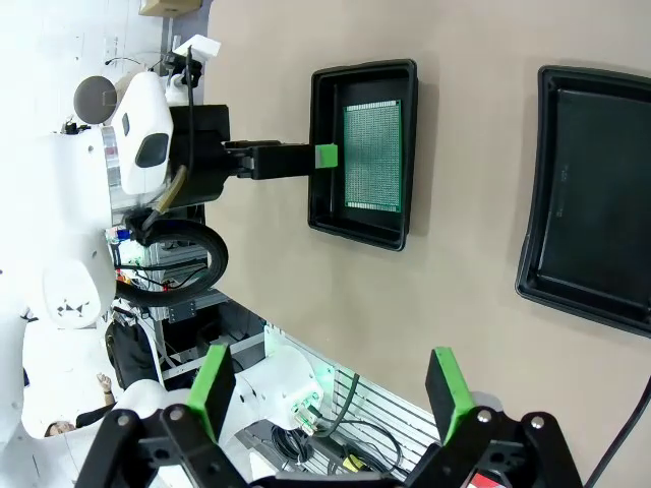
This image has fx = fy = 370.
If you measured straight from the surface at x=606, y=98 to the surface at x=620, y=205 with a ruler, what would you get? Report lengths in centimetres. Write numbers in words.
Answer:
nine centimetres
Is the surface at x=165, y=248 in front of the surface at x=606, y=98, as seen from the camera? Yes or no?
Answer:
no
please estimate depth for the surface at x=614, y=286
Report lengths in centimetres. Write numbers in words.
Answer:
twenty-three centimetres
Give the depth of the surface at x=454, y=238 relative to the camera. Report lengths in centimetres. Write numbers in words.
Answer:
thirty-four centimetres
What's the spatial distance between the surface at x=454, y=238 and the surface at x=614, y=286? Report lengths in centimetres. Write numbers in words.
Answer:
sixteen centimetres
